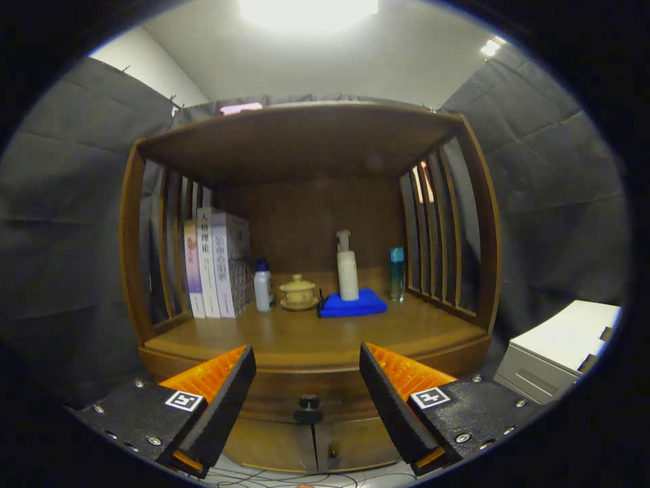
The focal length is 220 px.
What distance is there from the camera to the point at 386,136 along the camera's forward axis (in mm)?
367

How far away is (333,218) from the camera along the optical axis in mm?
659

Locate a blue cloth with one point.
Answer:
(353, 306)

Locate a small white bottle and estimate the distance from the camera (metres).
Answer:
(264, 285), 0.505 metres

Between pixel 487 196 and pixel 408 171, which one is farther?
pixel 408 171

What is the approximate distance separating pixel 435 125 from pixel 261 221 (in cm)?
54.2

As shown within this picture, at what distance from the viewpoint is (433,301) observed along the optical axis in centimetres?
44.4

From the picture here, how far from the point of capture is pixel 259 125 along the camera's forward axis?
11.67 inches

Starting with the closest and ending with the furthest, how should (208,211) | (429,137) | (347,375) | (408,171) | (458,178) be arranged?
(347,375)
(429,137)
(208,211)
(408,171)
(458,178)

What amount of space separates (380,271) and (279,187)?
426 millimetres

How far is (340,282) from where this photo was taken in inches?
22.69

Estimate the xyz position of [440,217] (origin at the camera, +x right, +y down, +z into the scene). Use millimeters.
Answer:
(237, -64, 408)

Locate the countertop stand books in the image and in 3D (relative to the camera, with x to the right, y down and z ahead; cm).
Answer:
(221, 271), at (-22.5, 6.8, 44.5)

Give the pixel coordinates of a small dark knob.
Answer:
(307, 405)

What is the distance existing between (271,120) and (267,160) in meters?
0.17

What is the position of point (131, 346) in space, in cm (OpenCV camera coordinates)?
(-81.8, 49.7, 56.6)

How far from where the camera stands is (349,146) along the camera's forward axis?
41.4cm

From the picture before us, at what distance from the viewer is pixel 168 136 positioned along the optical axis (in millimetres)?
259

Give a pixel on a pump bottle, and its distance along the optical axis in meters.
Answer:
(347, 268), 0.569 meters

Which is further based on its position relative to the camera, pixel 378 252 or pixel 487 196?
pixel 378 252

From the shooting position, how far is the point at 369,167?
1.801 ft

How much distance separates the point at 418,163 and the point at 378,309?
0.40 metres

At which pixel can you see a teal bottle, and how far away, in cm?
(397, 272), 56.1 cm
